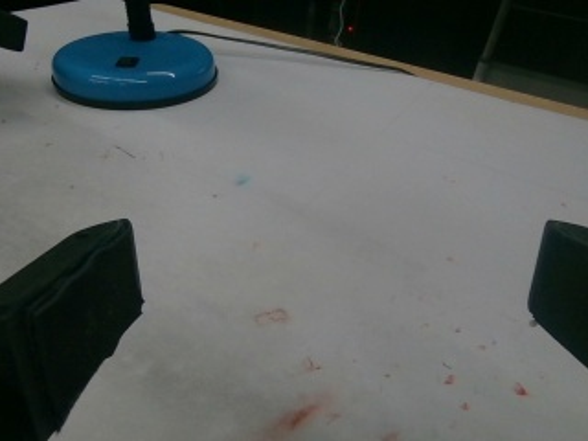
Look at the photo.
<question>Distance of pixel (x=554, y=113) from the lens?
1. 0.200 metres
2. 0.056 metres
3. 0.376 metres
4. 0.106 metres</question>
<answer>3</answer>
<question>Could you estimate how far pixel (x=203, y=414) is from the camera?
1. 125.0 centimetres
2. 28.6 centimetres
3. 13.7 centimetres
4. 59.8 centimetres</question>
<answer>3</answer>
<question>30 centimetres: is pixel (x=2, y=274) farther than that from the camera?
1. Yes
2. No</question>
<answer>2</answer>
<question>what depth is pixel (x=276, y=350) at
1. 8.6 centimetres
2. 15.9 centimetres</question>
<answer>2</answer>
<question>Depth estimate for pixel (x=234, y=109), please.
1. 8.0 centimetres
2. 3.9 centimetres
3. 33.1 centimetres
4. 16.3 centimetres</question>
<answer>3</answer>
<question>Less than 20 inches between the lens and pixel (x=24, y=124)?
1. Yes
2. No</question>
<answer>1</answer>
